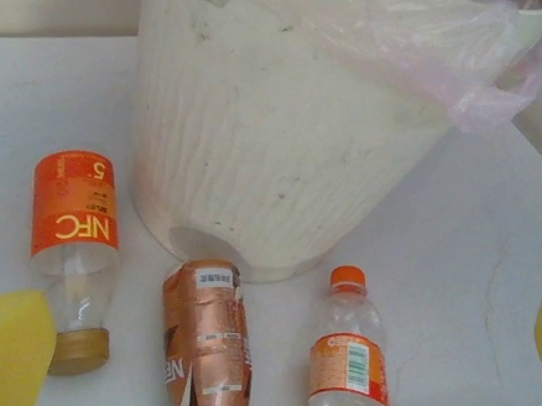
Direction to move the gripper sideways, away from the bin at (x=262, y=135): right.
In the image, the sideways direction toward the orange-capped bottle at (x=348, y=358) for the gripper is right.
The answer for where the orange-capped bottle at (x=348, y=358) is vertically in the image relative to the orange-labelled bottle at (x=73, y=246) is down.
